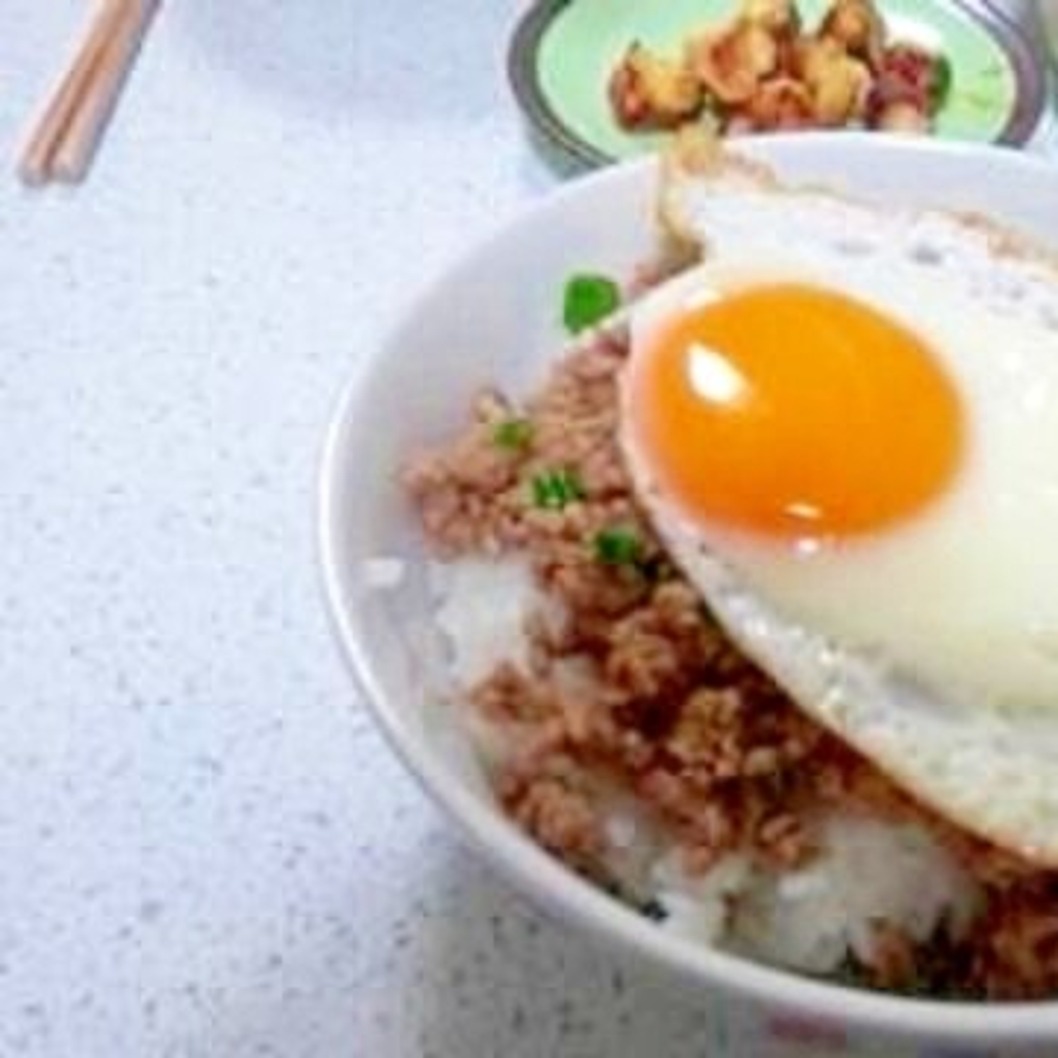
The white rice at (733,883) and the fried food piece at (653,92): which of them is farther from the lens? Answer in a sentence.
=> The fried food piece lies farther out.
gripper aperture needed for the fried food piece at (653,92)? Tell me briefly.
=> Around 1.6 centimeters across.
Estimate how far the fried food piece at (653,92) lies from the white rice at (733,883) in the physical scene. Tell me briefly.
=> Around 18.5 centimeters, point to point.
